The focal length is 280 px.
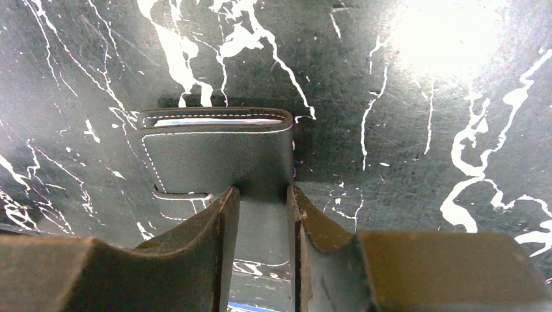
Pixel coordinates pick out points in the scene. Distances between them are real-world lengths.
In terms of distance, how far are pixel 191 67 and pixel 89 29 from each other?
5.0 centimetres

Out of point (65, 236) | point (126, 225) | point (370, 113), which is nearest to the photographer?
point (370, 113)

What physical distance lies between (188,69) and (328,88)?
0.212ft

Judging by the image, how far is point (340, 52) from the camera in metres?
0.112

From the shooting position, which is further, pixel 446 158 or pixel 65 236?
pixel 65 236

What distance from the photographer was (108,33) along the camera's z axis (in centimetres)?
12.7

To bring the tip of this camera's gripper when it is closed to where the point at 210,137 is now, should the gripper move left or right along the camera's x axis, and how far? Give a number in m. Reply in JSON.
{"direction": "left", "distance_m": 0.022}

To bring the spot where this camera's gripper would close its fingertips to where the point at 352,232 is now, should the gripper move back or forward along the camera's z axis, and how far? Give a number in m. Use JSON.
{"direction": "forward", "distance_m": 0.029}

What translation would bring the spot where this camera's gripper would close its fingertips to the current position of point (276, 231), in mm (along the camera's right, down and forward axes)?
(8, 25, 16)

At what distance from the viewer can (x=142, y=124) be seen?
0.137m

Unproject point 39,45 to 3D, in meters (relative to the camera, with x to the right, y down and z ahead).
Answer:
(-0.117, -0.056, 0.138)

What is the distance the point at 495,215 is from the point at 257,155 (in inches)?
5.10

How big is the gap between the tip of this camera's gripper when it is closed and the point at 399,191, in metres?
0.074

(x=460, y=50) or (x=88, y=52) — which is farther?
(x=88, y=52)

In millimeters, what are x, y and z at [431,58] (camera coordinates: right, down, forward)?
(59, -38, 107)

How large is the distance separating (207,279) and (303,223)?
0.107 feet

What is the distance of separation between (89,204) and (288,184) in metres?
0.174

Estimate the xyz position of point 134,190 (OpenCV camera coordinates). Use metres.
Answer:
(-0.100, 0.022, 0.198)

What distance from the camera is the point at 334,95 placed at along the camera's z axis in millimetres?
124

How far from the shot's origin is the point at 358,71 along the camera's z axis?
0.115 meters

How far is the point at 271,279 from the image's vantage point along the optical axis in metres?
0.239

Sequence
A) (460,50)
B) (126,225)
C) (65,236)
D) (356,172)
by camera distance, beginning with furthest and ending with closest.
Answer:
1. (65,236)
2. (126,225)
3. (356,172)
4. (460,50)

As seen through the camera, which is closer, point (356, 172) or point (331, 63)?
point (331, 63)

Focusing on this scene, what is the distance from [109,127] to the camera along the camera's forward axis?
0.163 metres

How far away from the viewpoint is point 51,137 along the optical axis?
18.0 centimetres

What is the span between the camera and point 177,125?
13.0 cm

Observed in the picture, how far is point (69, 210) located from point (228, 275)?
7.69 inches
